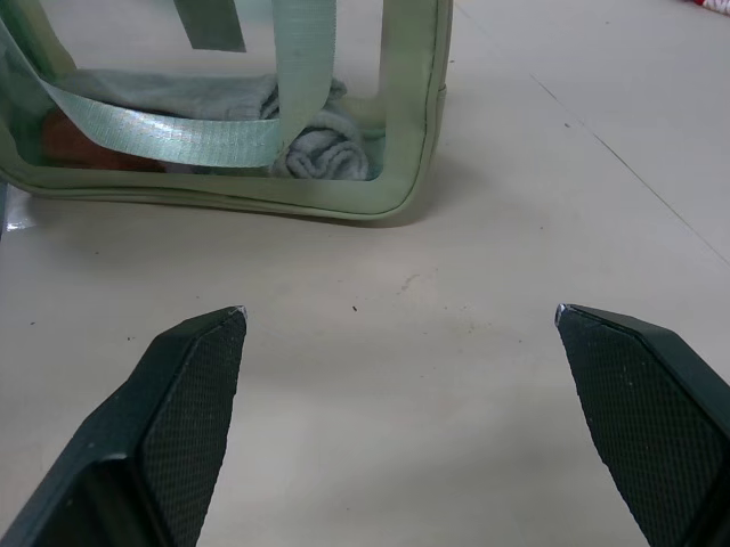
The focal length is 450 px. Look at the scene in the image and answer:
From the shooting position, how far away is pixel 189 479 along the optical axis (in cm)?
6.7

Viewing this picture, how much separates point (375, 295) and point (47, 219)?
18.1cm

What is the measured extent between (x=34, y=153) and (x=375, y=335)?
0.215 meters

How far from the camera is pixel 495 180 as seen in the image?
0.265 metres

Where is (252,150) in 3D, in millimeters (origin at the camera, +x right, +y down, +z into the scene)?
(-49, -54, 203)

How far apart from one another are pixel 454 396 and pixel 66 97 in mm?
218

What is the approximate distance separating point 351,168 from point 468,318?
0.097 m

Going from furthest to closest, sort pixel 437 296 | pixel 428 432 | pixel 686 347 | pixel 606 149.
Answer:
pixel 606 149 → pixel 437 296 → pixel 428 432 → pixel 686 347

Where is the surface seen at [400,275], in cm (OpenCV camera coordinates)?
(2.0, 0.2, 22.0)

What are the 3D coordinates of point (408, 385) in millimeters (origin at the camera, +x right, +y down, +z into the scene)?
(19, 45, 177)

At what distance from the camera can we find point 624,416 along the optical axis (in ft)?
0.251

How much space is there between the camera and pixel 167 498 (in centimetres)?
6.1

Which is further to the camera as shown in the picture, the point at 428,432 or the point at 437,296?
the point at 437,296

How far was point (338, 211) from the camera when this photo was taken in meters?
0.238

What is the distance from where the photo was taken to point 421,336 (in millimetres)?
196

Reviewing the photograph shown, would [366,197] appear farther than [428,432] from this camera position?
Yes

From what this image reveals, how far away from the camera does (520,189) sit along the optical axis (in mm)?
262

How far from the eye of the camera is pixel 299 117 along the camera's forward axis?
0.633 feet

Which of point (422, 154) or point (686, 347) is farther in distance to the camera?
point (422, 154)

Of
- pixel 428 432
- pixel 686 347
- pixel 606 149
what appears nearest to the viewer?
pixel 686 347

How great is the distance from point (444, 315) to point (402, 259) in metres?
0.038

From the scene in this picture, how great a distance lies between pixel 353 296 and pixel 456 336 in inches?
2.00

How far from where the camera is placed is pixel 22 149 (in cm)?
24.2
